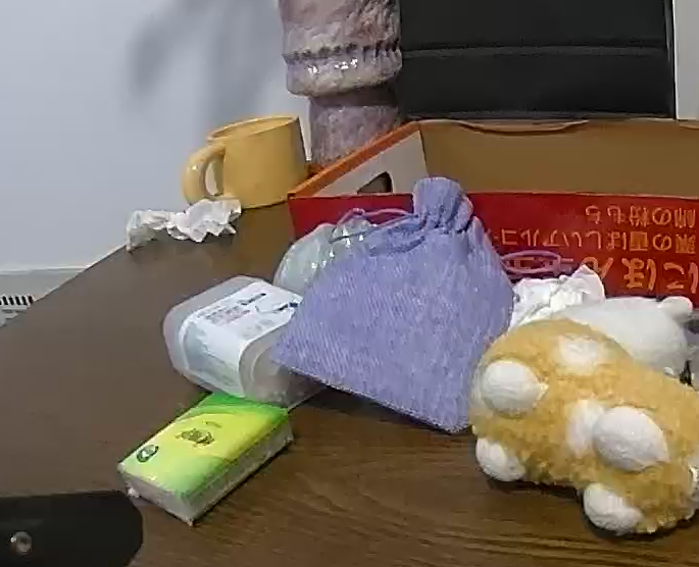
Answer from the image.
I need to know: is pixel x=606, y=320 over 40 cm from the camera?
No.

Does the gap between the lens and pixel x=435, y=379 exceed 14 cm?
Yes.

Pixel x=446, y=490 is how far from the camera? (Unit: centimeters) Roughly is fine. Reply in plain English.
29 cm, roughly.

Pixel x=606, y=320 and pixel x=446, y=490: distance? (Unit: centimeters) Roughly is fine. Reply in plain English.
Close to 10 cm.

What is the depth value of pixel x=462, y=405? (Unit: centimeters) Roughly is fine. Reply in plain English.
Close to 33 cm.

